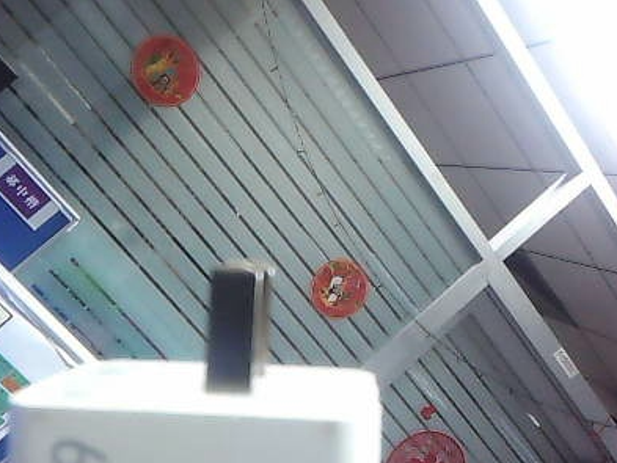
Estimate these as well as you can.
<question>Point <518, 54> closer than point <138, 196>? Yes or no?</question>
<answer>no</answer>
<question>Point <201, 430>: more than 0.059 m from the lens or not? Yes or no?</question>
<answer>yes</answer>
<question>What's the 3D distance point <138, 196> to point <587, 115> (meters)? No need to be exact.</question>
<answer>1.6</answer>
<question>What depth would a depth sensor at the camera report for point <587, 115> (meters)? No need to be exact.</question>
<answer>2.5</answer>
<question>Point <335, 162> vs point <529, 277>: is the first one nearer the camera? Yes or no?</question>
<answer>yes</answer>
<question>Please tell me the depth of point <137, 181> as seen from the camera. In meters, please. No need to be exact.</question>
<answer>1.8</answer>
